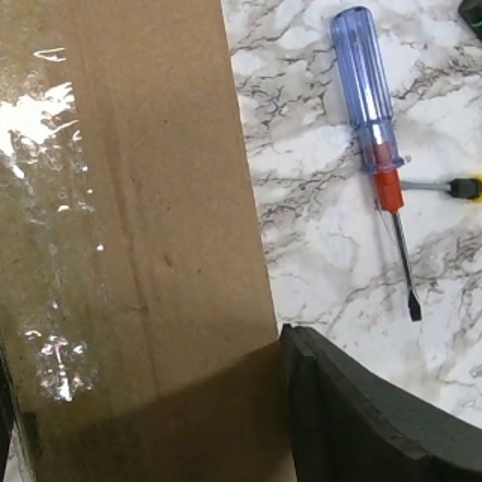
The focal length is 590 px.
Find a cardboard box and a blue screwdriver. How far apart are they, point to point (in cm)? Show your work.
Cardboard box: at (65, 14), depth ≈ 11.1 cm
Blue screwdriver: at (352, 26), depth ≈ 33.8 cm
Difference across the image ≈ 15.1 cm
Depth difference = 33.8 - 11.1 = 22.7 cm
Distance = sqrt(difference across the image^2 + depth difference^2) = sqrt(15.1^2 + 22.7^2) = 27.3 cm
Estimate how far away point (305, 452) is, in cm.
12.1
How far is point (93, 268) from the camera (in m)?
0.117
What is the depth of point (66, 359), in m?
0.116
